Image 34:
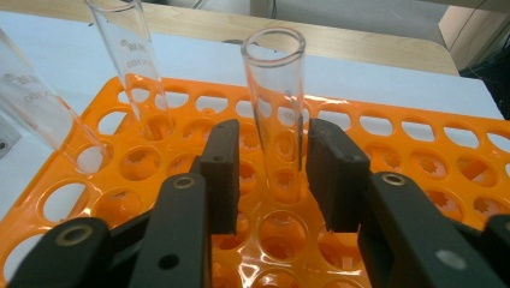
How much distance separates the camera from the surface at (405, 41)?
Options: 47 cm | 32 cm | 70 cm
32 cm
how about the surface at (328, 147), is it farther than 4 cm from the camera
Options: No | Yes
Yes
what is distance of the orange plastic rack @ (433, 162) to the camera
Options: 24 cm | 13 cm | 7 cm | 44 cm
13 cm
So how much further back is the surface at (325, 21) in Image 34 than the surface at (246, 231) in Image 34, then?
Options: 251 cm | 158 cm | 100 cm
158 cm
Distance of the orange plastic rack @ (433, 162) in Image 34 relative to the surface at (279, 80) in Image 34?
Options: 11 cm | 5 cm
11 cm
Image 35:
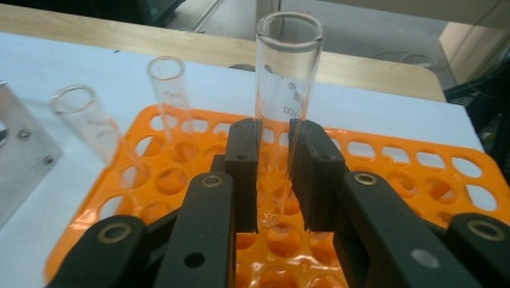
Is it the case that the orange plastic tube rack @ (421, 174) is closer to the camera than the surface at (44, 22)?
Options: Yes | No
Yes
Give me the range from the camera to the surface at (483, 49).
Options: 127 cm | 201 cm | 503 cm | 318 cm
127 cm
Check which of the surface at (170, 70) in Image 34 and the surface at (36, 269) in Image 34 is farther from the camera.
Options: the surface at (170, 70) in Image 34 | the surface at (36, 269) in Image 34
the surface at (170, 70) in Image 34
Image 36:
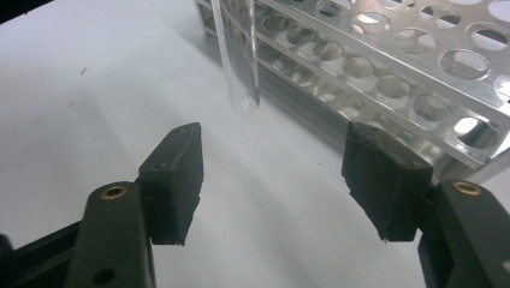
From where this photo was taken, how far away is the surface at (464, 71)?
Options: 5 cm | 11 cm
11 cm
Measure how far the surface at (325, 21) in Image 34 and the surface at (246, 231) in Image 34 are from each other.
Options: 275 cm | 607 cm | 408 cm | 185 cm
185 cm
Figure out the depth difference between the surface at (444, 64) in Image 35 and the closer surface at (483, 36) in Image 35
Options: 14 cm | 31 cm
31 cm
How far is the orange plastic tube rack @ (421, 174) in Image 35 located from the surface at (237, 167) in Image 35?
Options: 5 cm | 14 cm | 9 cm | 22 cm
14 cm
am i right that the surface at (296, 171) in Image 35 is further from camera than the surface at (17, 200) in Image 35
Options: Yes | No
No
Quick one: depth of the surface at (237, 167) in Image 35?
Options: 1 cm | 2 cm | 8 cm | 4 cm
8 cm
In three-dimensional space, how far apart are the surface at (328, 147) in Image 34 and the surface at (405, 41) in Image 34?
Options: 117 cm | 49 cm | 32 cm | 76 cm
32 cm
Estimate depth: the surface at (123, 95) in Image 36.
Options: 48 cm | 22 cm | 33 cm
22 cm
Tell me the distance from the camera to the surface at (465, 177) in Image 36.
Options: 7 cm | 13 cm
13 cm
